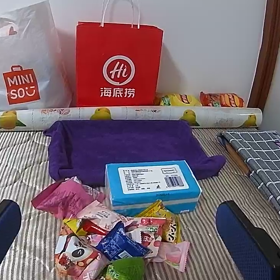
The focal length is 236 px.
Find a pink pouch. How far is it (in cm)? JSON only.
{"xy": [65, 196], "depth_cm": 34.8}
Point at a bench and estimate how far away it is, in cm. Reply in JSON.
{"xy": [0, 168], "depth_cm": 46.7}
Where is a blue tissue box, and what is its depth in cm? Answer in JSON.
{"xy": [152, 187], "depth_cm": 37.6}
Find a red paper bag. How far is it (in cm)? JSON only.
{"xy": [119, 64], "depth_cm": 59.7}
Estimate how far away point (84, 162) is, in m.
0.505
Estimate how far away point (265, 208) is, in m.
0.408
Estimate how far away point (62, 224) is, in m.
0.364
